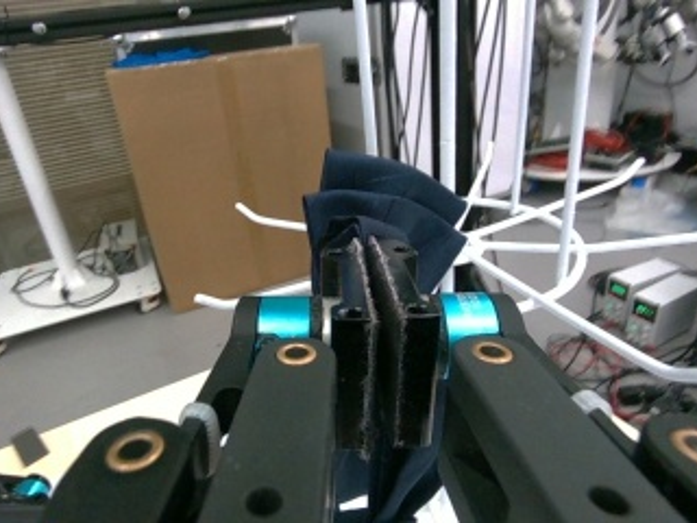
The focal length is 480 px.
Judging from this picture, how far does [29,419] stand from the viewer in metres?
1.371

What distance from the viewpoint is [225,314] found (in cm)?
182.1

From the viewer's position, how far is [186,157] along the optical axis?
1673 mm

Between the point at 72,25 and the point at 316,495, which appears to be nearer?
the point at 316,495

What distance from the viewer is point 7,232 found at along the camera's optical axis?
80.28 inches

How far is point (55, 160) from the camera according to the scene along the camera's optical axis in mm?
1967

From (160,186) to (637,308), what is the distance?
1611mm

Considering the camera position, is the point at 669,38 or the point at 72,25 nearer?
the point at 72,25

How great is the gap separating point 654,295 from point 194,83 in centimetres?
159.4

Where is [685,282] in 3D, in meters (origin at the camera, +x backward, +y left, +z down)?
(-1.479, -1.002, 0.062)

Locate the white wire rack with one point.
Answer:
(549, 234)

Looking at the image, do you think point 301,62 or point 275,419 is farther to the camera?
point 301,62

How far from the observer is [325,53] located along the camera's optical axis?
2192mm

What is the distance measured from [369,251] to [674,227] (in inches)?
99.23

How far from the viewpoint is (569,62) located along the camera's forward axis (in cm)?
258.2

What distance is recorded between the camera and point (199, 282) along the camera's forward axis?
1.869 m

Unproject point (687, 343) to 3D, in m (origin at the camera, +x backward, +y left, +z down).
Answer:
(-1.521, -1.036, 0.251)

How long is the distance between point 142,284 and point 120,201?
51.0cm
